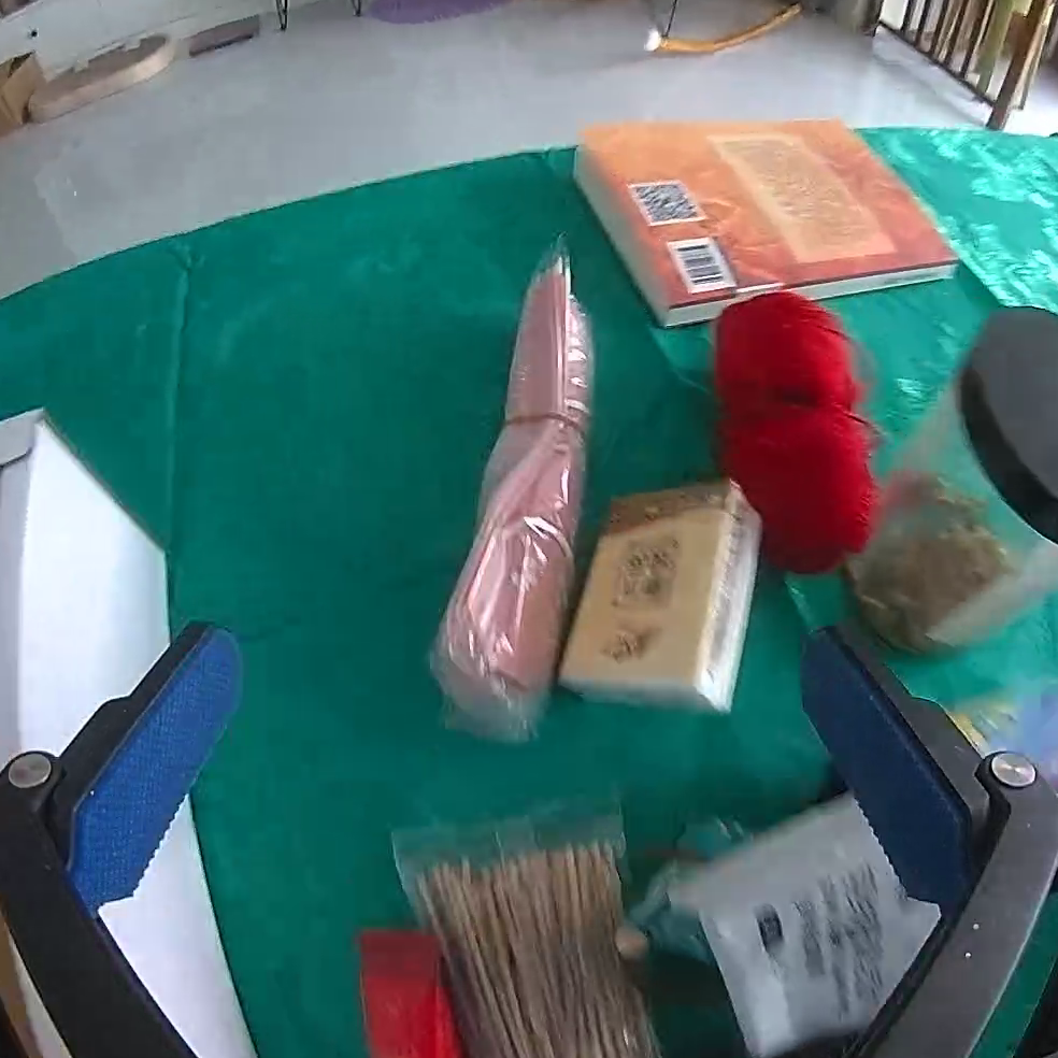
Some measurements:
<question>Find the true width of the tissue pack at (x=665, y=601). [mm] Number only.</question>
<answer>58</answer>
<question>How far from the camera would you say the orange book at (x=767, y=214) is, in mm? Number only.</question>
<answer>343</answer>
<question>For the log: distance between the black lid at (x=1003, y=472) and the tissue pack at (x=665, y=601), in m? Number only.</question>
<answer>0.114</answer>
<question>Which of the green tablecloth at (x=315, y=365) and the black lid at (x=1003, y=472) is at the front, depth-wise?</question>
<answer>black lid</answer>
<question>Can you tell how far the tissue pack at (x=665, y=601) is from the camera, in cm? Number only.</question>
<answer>20.7</answer>
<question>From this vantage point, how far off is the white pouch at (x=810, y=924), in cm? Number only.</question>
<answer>12.7</answer>
